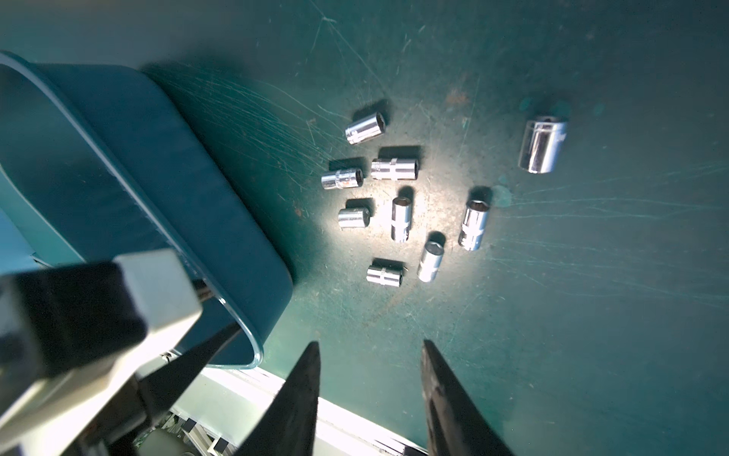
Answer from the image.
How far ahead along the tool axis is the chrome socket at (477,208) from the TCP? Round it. 6 centimeters
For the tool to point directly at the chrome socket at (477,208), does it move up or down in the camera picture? up
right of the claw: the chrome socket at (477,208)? yes
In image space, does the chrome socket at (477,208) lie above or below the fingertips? above
